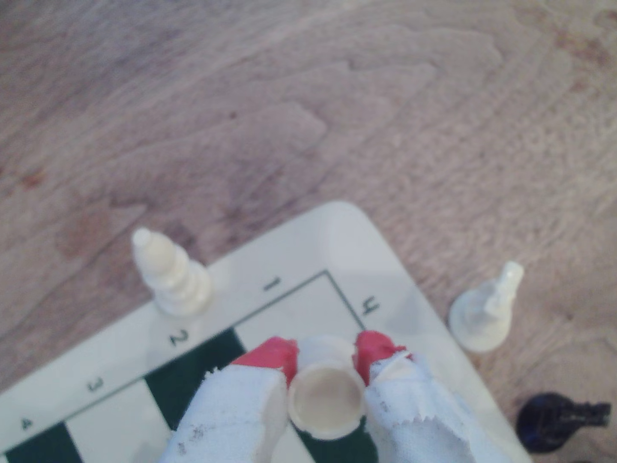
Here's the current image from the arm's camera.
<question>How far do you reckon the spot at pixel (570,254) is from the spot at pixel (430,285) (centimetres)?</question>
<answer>5.8</answer>
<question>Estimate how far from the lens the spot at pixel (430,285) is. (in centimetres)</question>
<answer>17.9</answer>
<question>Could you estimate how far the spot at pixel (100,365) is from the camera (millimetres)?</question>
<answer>174</answer>
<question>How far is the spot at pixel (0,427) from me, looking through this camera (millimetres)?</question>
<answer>164</answer>
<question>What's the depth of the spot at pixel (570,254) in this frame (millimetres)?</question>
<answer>179</answer>
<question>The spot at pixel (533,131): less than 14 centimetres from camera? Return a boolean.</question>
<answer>False</answer>
